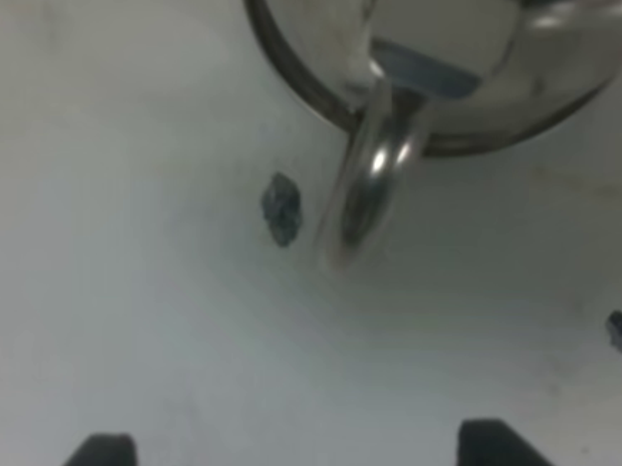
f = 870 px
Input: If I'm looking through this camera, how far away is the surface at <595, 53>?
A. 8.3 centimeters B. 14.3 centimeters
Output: B
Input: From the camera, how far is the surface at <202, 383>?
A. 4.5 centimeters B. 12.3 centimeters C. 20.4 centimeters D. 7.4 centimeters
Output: C
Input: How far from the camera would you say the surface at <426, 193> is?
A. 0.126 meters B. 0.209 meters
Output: B
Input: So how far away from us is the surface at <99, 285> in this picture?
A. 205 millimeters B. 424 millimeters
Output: A
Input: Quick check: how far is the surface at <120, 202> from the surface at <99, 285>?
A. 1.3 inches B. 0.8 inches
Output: B
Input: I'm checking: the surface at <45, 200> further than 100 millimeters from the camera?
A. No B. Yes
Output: B
